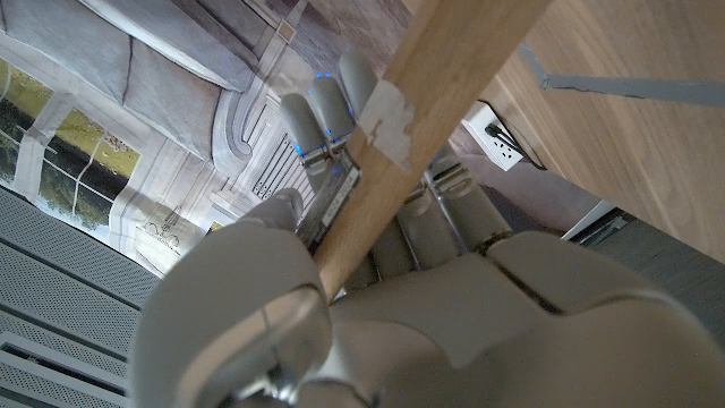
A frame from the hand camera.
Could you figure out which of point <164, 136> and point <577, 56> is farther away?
Point <164, 136>.

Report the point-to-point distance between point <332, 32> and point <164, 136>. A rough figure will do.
42 cm.

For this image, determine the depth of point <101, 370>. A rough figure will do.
101 cm.

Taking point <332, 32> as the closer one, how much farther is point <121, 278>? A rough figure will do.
78 cm.

